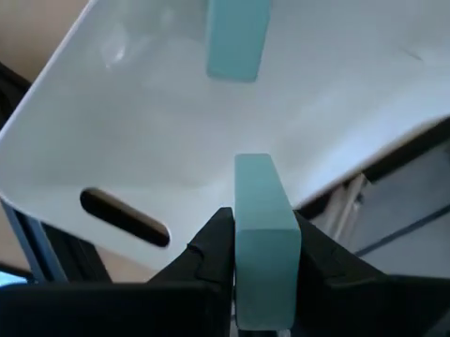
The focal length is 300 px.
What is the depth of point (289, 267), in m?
0.071
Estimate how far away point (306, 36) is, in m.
0.170
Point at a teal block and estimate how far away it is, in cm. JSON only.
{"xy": [268, 232], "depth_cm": 7.0}
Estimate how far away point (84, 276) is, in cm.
15.1
